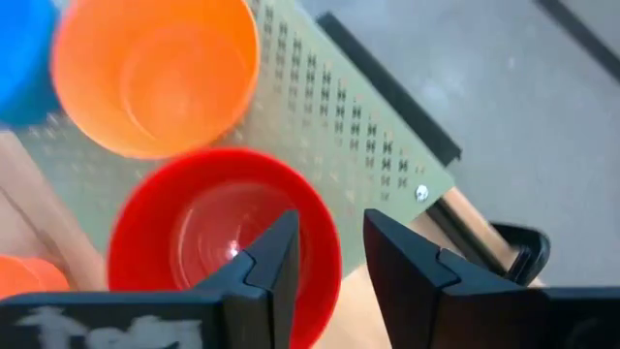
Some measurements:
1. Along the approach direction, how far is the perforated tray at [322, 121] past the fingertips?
12cm
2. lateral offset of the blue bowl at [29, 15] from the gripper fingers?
17cm to the left
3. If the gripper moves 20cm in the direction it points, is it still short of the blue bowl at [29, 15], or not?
Nope
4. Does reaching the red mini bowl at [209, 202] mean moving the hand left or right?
Left
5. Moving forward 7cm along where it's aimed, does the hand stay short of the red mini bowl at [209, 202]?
Yep
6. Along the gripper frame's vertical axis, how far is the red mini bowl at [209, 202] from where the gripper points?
3cm down
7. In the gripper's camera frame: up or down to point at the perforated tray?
Up
